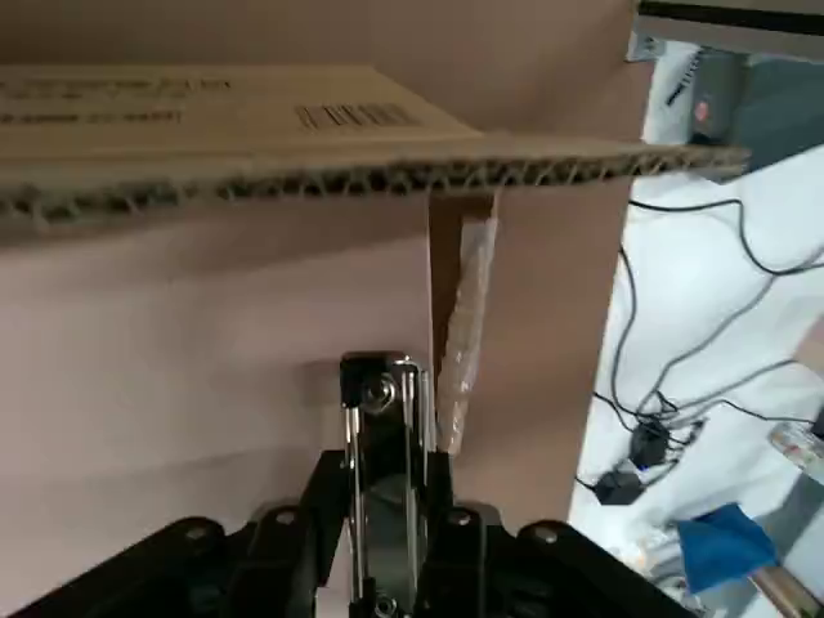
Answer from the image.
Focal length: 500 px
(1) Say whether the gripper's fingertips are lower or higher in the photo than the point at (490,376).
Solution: Lower.
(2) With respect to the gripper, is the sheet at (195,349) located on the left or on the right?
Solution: Left.
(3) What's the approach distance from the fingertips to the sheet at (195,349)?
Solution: 8 millimeters.
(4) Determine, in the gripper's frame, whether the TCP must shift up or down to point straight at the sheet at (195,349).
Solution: Up.
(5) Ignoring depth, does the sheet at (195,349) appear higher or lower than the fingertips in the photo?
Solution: Higher.
